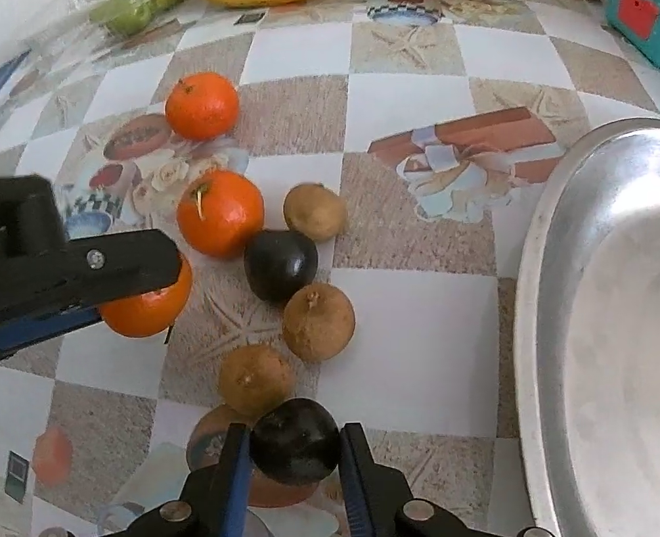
Which sits in front relative to the camera, the spot at pixel (31, 411) or the spot at pixel (533, 255)? Answer in JSON.
Answer:
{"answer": "spot at pixel (533, 255)"}
Let me know the depth of the silver tray at (542, 302). I need it in mm. Answer in JSON.
Answer:
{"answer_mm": 114}
What's the depth to the spot at pixel (458, 384), in mm? Answer in JSON.
Answer:
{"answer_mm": 132}
I'd like the distance from the camera to the spot at pixel (483, 261). I need it in mm. Answer in JSON.
Answer:
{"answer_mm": 151}
What depth would a depth sensor at the camera report for the spot at pixel (592, 456), in mm? Answer in JSON.
Answer:
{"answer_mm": 111}
Length of the straight line joining the spot at pixel (247, 66) and the silver tray at (542, 302), in mm? Answer in JSON.
Answer:
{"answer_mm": 212}
